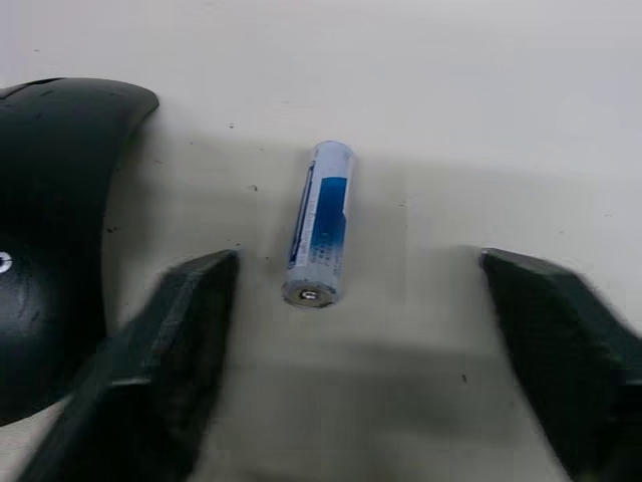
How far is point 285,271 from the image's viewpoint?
0.343 feet

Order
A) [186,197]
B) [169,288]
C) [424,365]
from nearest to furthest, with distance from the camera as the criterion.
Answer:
[169,288] < [424,365] < [186,197]

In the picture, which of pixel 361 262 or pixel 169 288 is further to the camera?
pixel 361 262

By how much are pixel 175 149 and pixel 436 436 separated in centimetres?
10.8

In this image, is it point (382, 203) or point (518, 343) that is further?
point (382, 203)

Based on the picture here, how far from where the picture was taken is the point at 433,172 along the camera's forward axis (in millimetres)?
125

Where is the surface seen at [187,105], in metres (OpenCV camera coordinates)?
(-0.047, -0.046, 0.138)

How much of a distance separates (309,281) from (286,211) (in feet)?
0.10

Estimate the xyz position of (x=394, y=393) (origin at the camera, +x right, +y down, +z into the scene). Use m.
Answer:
(0.017, 0.036, 0.091)

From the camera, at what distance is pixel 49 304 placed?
7.6 centimetres

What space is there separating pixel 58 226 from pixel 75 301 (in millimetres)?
17

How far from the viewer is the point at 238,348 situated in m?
0.09

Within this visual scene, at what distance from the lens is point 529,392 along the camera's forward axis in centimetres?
7.8

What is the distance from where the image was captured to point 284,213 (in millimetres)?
113

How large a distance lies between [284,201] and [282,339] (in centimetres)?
4.0

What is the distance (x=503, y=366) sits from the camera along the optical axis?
9.3 centimetres

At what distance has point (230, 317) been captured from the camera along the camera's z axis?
97 mm

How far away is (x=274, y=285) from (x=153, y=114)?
7.7 centimetres

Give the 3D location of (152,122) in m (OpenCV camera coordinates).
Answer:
(-0.056, -0.039, 0.132)

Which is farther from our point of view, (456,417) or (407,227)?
(407,227)

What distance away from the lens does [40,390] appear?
2.94 inches

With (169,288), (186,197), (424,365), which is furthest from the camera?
(186,197)

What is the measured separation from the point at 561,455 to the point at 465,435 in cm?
2.0
